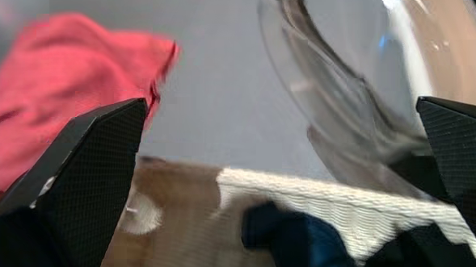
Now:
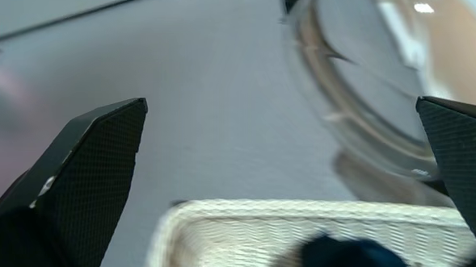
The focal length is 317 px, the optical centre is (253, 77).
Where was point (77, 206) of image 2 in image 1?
on the gripper
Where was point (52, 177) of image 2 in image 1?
on the gripper
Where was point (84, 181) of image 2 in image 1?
on the gripper
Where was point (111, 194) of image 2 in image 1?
on the gripper
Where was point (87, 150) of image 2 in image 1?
on the gripper
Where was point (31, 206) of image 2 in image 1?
on the gripper
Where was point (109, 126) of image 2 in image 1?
on the gripper
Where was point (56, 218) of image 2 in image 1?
on the gripper
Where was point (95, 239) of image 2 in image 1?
on the gripper
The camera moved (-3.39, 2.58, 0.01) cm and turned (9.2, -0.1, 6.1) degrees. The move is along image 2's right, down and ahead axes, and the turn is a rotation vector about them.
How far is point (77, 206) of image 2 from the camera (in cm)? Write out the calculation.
Same point in image 1: it moves with the camera, so can't triangulate
Depth ~ 6.5 cm
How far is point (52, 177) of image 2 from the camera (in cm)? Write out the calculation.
Same point in image 1: it moves with the camera, so can't triangulate
Depth ~ 6.1 cm
